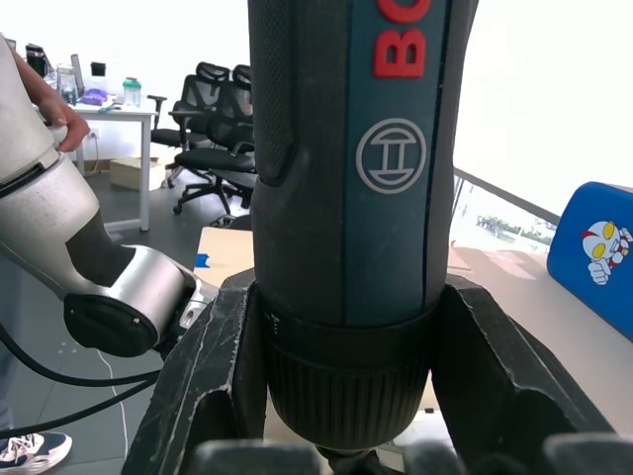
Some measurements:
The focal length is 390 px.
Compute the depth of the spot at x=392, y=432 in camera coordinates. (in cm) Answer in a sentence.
The depth of the spot at x=392, y=432 is 8.4 cm.
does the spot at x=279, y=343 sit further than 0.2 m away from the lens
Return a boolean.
False
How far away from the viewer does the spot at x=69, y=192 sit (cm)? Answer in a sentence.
The camera is separated from the spot at x=69, y=192 by 25.2 cm.
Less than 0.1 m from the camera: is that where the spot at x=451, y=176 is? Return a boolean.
True
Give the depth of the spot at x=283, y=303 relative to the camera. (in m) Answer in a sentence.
The spot at x=283, y=303 has a depth from the camera of 0.071 m.
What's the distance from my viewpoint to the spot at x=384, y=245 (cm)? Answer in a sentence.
Along the camera's viewing axis, the spot at x=384, y=245 is 6.4 cm out.
